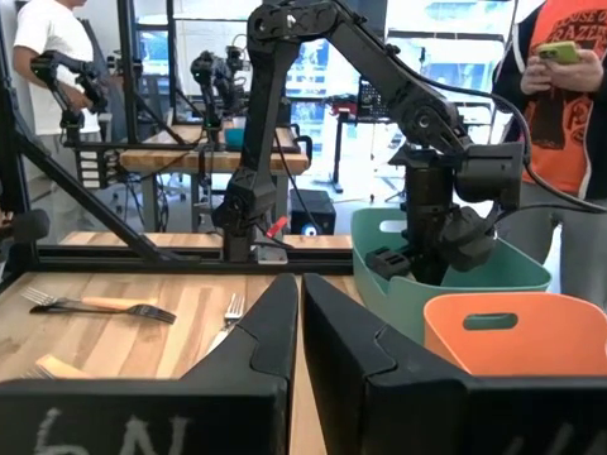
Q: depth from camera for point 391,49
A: 51.1cm
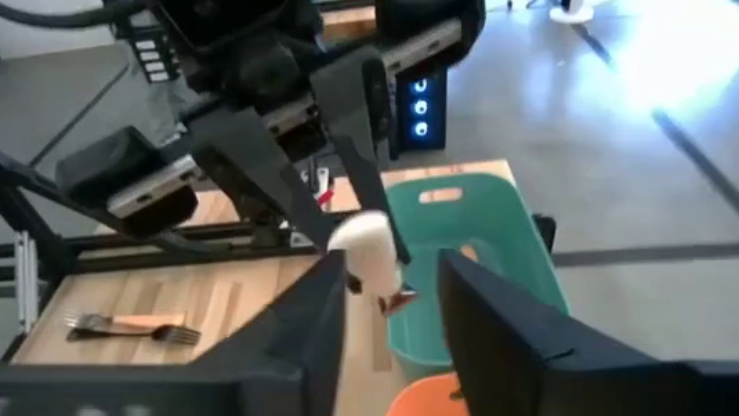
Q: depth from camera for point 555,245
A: 176.2cm
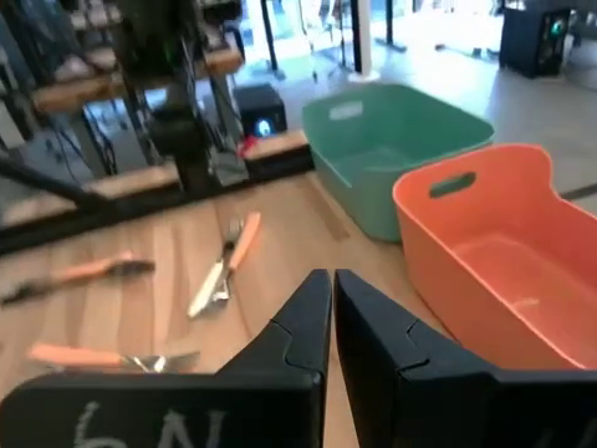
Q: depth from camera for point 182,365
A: 41.1cm
